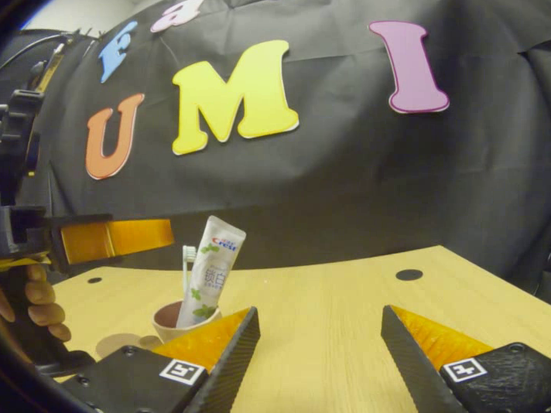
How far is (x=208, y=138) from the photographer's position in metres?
0.612

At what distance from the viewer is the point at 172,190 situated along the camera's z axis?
62.9 centimetres

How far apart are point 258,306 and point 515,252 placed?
0.665 meters

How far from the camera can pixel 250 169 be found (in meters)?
0.575

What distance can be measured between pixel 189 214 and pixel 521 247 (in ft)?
2.963

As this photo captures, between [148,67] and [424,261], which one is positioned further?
[148,67]

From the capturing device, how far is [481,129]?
403 millimetres

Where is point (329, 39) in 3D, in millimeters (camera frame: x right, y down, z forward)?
(114, -502, 501)

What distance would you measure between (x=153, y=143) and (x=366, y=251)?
676mm

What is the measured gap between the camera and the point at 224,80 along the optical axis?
59.4cm

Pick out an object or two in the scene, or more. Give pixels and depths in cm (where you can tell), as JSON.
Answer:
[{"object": "cup", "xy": [165, 321], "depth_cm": 23.8}, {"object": "table", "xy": [319, 282], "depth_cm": 46.5}, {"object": "flat brown round coaster", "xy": [122, 343]}, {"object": "toothbrush", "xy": [186, 258]}]

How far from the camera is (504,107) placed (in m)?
0.361

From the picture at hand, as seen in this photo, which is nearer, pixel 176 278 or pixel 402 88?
pixel 402 88

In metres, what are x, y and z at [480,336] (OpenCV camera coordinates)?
(0.217, 0.172, 0.166)

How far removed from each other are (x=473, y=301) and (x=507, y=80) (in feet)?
2.064

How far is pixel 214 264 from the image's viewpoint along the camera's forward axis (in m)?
0.235

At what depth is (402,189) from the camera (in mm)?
500

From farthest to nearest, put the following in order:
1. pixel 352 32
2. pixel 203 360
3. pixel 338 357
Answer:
pixel 352 32 → pixel 338 357 → pixel 203 360
